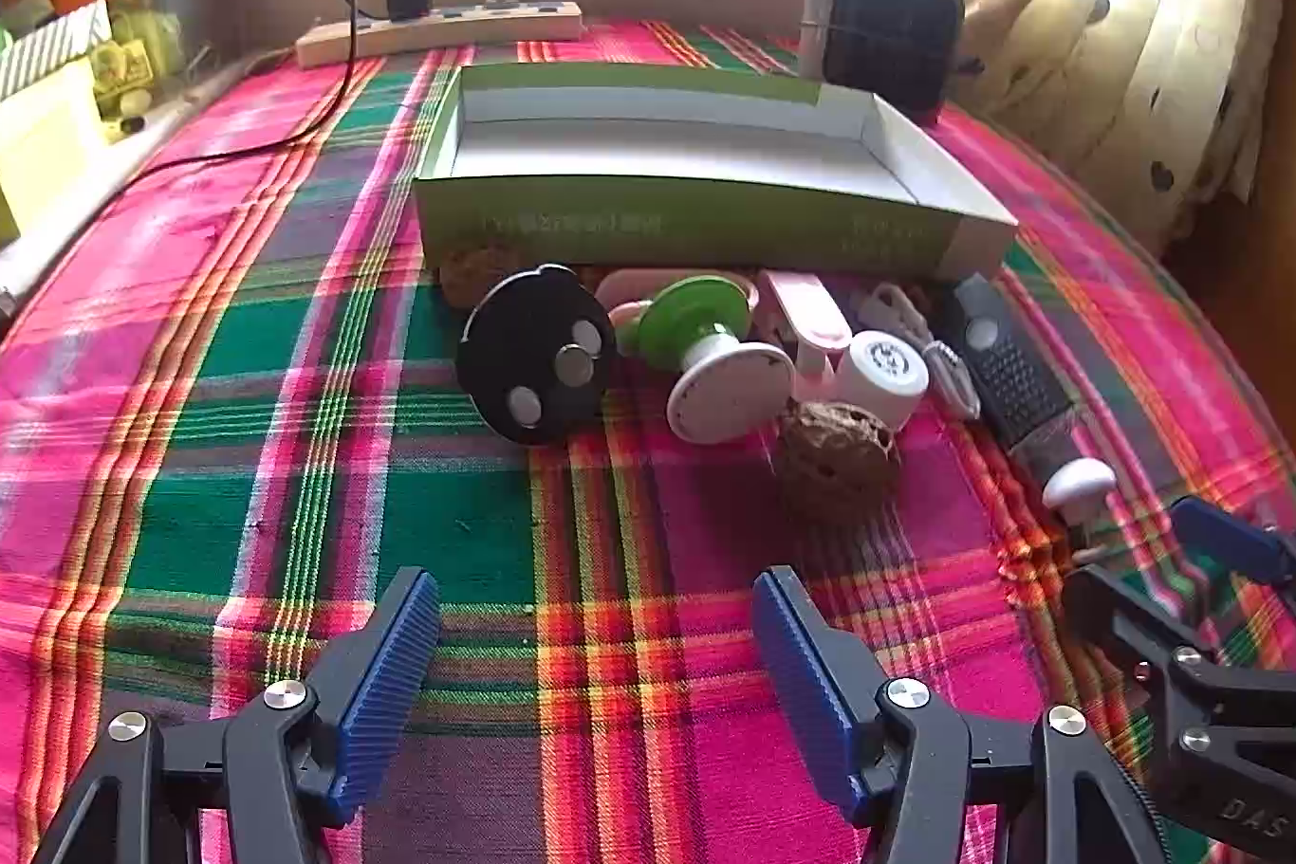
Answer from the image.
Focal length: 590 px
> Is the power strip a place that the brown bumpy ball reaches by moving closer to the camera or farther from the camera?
farther
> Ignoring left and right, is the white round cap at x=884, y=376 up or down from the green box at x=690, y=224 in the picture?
down
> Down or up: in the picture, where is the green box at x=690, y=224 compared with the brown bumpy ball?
up
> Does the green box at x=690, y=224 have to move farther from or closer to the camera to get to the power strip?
farther
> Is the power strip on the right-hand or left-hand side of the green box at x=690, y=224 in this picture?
left
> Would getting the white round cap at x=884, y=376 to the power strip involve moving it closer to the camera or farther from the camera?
farther
